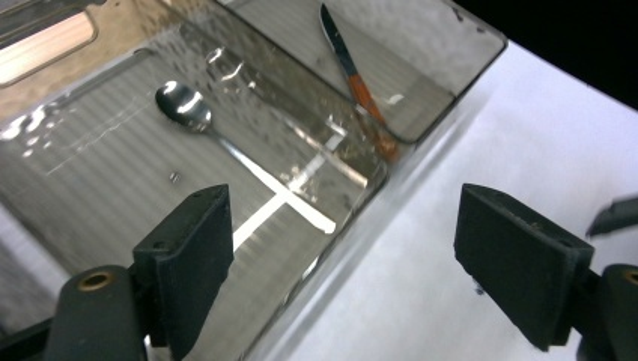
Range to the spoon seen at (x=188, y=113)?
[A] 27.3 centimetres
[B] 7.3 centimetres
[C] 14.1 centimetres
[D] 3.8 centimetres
A
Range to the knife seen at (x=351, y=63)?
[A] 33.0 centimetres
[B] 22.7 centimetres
A
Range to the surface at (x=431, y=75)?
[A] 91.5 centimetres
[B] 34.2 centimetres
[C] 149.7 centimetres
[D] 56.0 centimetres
B
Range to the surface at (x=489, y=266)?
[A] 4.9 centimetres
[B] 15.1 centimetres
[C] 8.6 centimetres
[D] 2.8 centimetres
C
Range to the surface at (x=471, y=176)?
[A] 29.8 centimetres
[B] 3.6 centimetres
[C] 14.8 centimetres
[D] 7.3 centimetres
A
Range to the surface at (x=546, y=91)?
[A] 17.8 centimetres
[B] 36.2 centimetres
B
